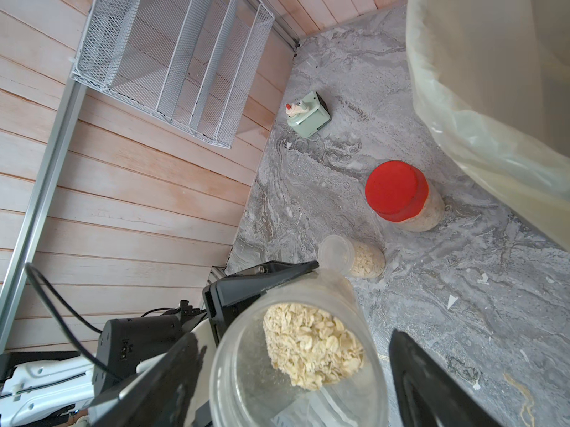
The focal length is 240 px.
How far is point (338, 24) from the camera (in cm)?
61.2
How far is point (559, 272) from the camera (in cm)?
27.3
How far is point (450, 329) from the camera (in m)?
0.33
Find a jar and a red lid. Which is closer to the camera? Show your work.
Jar: at (347, 255), depth ≈ 32.8 cm
Red lid: at (397, 189), depth ≈ 28.4 cm
Depths: 28.4 < 32.8
Answer: red lid
